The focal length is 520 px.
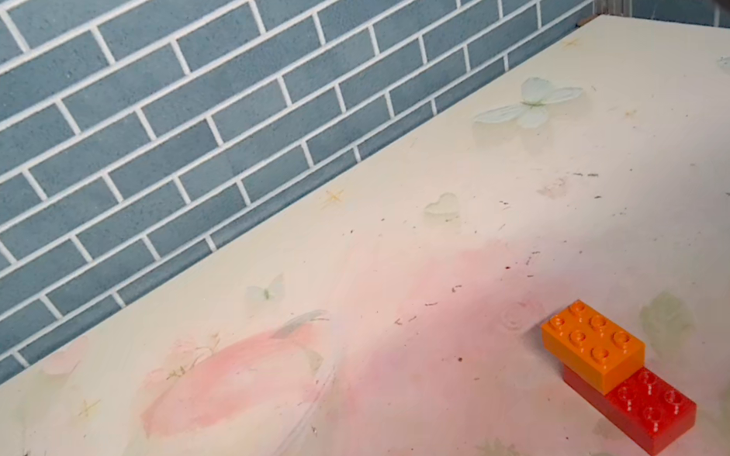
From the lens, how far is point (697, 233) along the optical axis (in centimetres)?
41.4

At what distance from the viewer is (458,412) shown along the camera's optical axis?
356mm

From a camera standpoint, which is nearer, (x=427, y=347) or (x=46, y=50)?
(x=427, y=347)

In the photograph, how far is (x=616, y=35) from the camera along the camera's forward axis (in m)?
0.675

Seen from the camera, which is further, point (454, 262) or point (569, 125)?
point (569, 125)

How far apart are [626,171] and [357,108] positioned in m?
0.299

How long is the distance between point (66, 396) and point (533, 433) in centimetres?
41.4

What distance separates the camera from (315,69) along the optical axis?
0.591 metres

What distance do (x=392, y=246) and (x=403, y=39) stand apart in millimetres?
266

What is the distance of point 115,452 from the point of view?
1.341 ft

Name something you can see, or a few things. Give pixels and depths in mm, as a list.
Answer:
- orange brick (591, 343): 319 mm
- red base brick (646, 411): 302 mm

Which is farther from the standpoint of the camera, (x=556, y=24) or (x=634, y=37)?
(x=556, y=24)

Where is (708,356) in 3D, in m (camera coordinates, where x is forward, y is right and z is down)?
(0.342, 0.208, 0.074)

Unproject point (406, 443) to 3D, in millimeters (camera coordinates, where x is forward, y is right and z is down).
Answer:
(350, 25, 134)

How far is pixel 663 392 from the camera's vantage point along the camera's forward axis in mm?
305

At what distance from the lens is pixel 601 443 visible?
1.051 feet

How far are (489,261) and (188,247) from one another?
34.5 centimetres

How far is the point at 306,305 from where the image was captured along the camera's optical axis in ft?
1.549
